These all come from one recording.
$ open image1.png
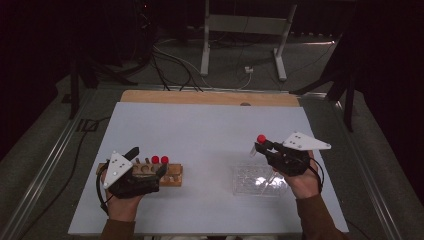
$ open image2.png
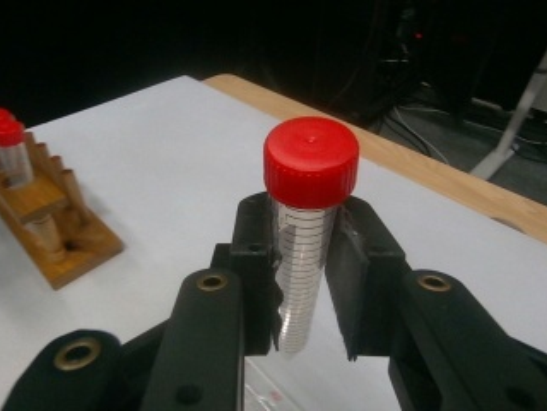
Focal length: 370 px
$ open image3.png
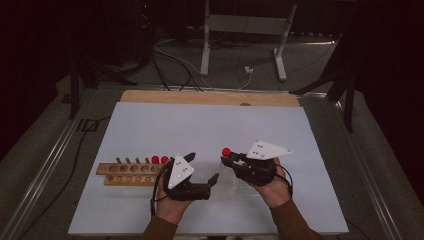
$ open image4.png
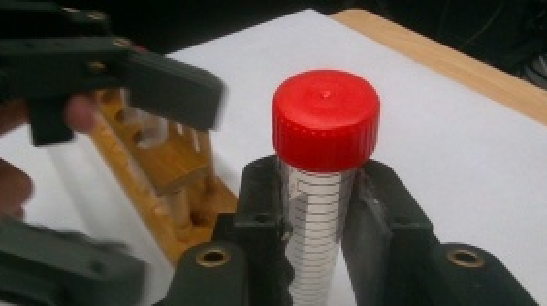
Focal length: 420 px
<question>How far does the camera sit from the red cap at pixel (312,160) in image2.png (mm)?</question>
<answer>65</answer>
